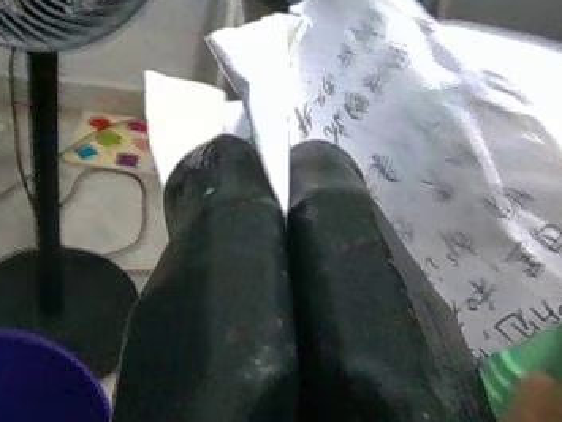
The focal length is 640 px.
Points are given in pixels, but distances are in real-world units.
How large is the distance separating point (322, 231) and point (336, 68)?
0.046 m

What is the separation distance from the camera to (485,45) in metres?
0.100

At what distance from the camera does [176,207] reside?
80 millimetres

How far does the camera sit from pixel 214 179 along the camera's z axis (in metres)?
0.075

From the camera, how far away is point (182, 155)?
9.5 cm

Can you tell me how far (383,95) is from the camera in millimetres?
105

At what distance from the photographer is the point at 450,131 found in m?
0.101

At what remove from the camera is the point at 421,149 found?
105mm

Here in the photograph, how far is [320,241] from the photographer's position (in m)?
0.069

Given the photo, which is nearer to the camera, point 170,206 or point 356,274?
point 356,274

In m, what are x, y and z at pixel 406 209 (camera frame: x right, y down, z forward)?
(0.020, 0.000, 0.109)

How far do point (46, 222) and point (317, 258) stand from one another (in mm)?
853

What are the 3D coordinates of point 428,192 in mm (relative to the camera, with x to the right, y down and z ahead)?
(23, -3, 107)

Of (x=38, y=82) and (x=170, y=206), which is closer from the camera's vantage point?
(x=170, y=206)

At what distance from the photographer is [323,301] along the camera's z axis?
0.208 feet

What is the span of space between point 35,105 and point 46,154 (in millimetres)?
70

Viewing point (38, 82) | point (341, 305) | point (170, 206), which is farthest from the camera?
point (38, 82)

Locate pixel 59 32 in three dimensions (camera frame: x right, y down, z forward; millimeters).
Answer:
(-211, -170, 585)

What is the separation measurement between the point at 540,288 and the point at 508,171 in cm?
1.9

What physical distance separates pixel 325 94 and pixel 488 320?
0.146 ft

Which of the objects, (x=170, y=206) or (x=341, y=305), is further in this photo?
(x=170, y=206)

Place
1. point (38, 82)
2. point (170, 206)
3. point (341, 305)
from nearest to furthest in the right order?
point (341, 305)
point (170, 206)
point (38, 82)
